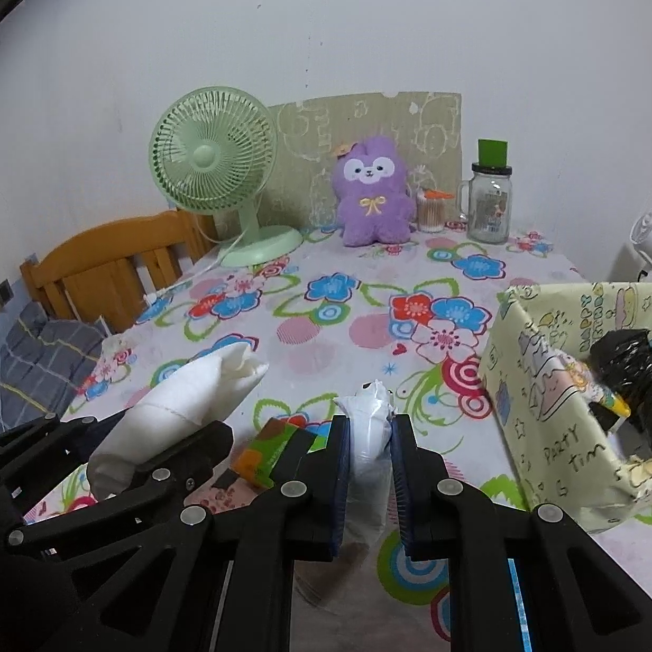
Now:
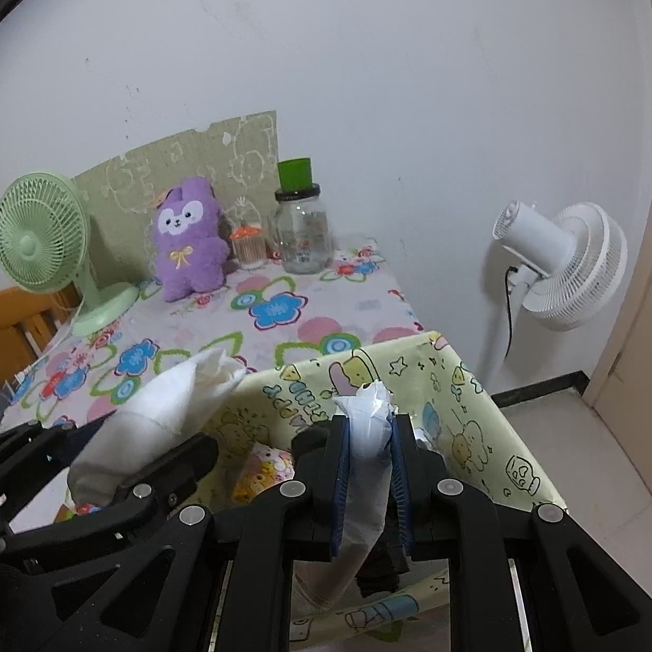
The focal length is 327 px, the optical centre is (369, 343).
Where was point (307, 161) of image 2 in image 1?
[504, 144]
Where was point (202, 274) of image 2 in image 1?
[393, 225]
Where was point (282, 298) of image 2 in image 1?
[479, 258]
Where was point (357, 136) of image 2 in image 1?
[529, 132]
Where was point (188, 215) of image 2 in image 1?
[380, 168]
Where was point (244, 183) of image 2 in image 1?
[426, 153]
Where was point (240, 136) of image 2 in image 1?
[427, 109]
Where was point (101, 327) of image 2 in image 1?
[263, 261]
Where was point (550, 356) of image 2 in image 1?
hidden
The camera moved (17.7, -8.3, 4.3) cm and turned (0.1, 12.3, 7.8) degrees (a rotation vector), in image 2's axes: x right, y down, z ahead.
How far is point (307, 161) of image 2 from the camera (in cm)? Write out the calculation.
Match in image 1: (504, 144)
Lens distortion: too large to triangulate
Depth by eye: about 42.8 cm
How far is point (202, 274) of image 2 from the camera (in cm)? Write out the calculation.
Match in image 1: (393, 225)
Lens distortion: too large to triangulate
Depth by eye: about 48.5 cm
